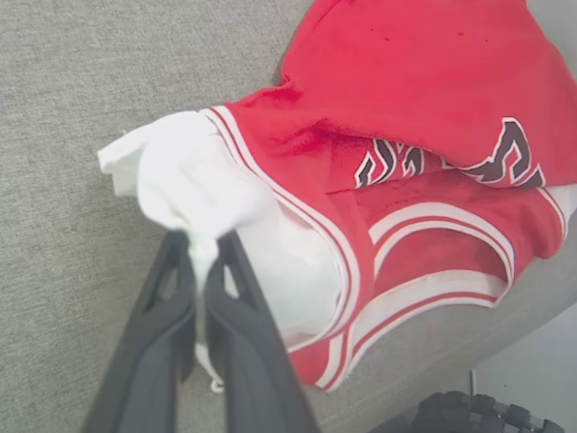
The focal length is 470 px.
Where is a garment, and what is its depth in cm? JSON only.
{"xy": [427, 146], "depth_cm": 25.5}
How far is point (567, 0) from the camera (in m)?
0.473
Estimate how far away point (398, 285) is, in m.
0.274
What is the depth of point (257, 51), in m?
0.285
